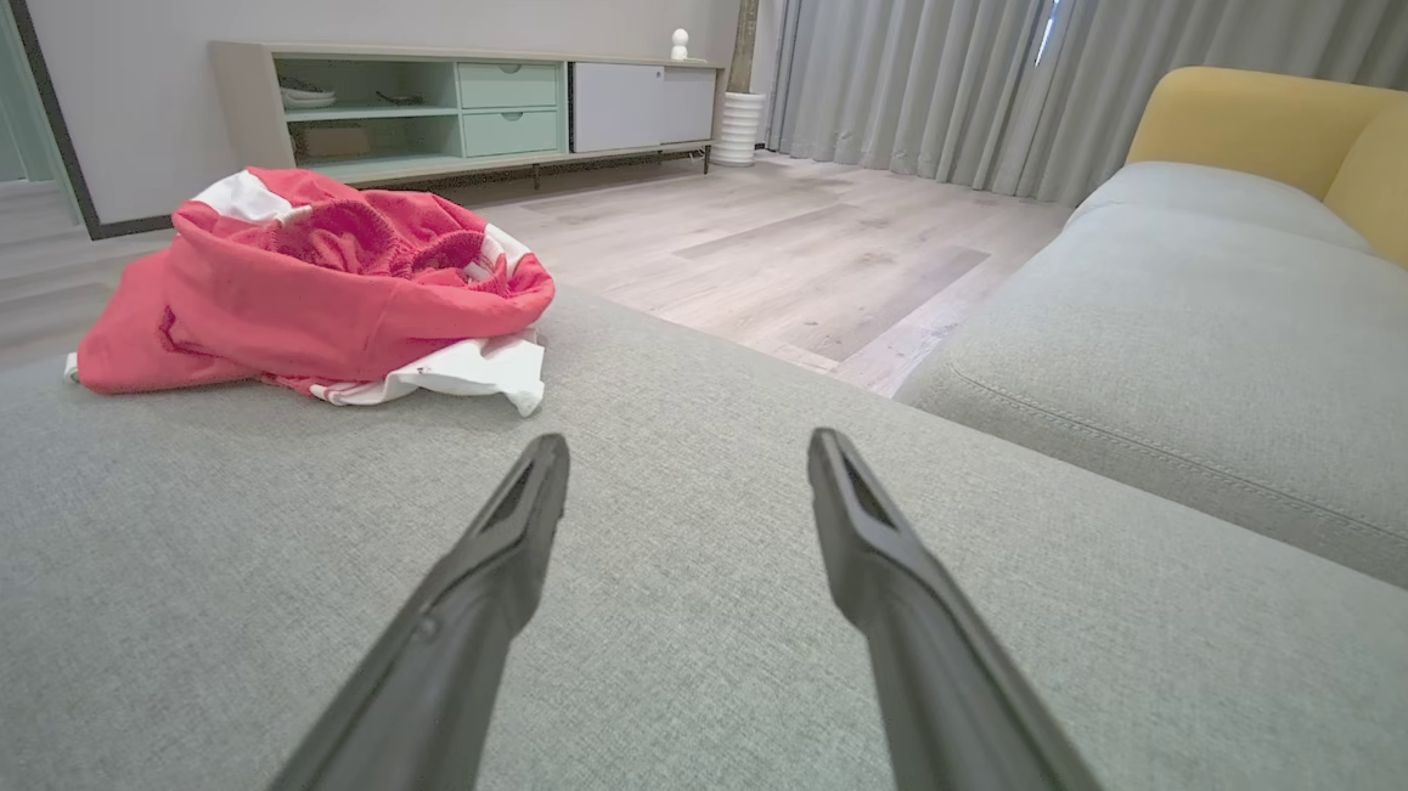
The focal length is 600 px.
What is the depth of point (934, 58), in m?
3.17
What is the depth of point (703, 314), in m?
1.45
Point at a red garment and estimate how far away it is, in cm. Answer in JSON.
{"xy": [319, 282], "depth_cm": 28.5}
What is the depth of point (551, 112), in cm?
219.3
